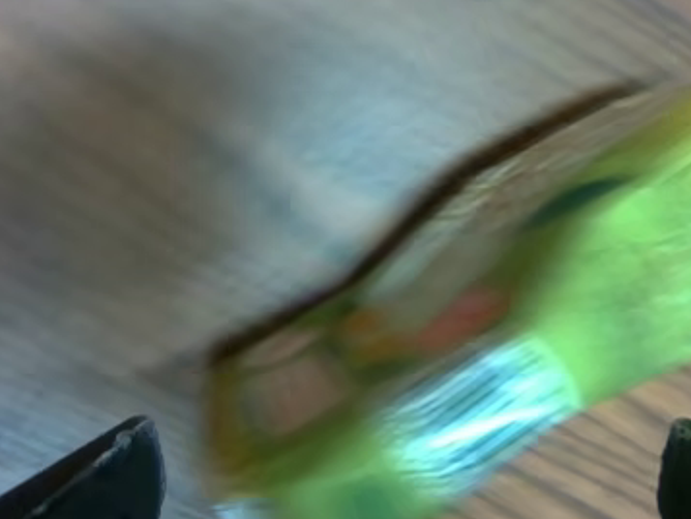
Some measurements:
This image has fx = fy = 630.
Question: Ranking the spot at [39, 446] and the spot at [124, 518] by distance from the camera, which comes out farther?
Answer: the spot at [39, 446]

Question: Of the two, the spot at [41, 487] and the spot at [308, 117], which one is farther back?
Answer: the spot at [308, 117]

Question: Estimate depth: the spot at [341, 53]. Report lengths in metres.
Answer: around 0.137 m

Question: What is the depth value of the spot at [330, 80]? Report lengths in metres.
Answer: around 0.137 m

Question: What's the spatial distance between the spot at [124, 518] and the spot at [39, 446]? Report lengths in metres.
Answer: around 0.055 m

